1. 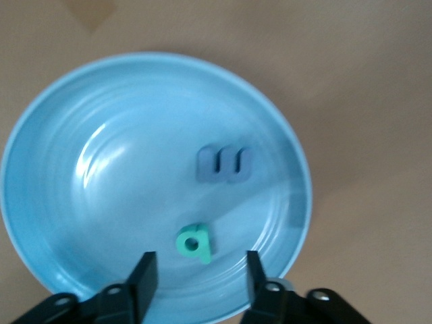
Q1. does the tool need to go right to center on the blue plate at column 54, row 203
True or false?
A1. false

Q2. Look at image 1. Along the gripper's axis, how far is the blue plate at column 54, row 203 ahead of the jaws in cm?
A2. 1.5 centimetres more.

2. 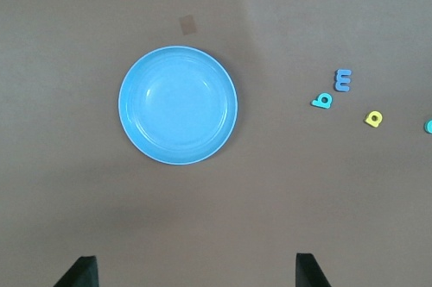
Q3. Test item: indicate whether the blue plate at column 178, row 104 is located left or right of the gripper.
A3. The blue plate at column 178, row 104? left.

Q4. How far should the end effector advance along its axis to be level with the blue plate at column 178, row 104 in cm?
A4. The blue plate at column 178, row 104 is 41.8 centimetres ahead.

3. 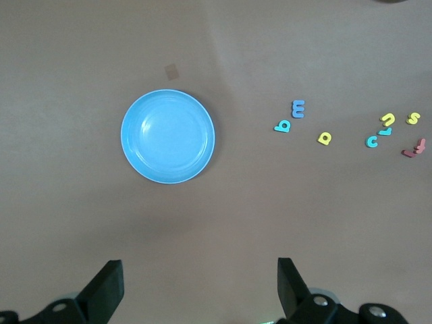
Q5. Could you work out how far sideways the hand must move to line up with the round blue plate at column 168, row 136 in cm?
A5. 9.7 centimetres left, more or less.

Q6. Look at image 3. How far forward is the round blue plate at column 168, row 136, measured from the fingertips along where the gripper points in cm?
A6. The round blue plate at column 168, row 136 is 41.1 centimetres ahead.

